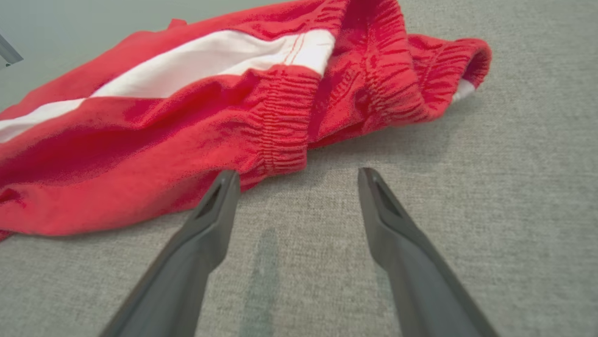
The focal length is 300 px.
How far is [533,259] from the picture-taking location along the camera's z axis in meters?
0.105

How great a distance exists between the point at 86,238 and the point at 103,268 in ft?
0.083

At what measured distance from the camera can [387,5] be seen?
0.432ft

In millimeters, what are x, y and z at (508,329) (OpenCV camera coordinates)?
(64, 50, 96)

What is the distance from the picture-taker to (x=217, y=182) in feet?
0.321

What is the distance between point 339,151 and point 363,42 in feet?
0.169

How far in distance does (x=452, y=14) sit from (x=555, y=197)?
0.513ft

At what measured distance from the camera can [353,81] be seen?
123 mm

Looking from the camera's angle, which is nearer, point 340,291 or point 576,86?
point 340,291

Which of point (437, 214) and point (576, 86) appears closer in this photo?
point (437, 214)

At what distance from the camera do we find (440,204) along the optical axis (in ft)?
0.405

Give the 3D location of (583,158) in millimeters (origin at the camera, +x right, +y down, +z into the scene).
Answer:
(115, -4, 123)

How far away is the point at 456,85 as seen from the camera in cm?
11.9

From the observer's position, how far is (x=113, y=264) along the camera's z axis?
0.460 feet

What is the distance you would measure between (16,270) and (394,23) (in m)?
0.227

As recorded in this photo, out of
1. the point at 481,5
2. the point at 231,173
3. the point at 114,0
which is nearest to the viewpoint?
the point at 231,173

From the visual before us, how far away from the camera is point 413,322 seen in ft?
0.221

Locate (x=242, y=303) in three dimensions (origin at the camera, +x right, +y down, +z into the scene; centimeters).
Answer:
(-2.2, 5.1, 11.7)

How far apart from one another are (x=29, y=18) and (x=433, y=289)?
1.036 metres

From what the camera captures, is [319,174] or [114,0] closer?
[319,174]

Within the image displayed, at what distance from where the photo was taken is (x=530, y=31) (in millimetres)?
180

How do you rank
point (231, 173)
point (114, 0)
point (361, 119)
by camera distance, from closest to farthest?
point (231, 173) < point (361, 119) < point (114, 0)

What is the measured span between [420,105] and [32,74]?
449mm
